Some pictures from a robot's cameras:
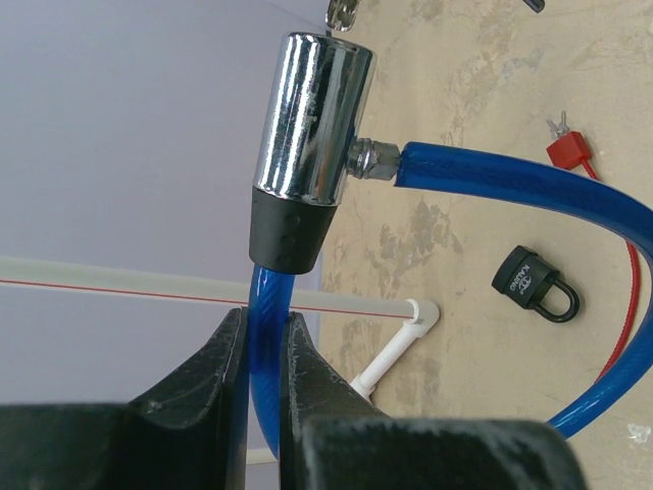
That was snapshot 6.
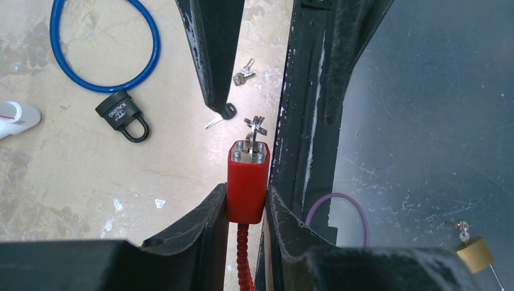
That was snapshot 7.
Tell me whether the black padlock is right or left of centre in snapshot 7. left
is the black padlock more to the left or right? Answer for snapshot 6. right
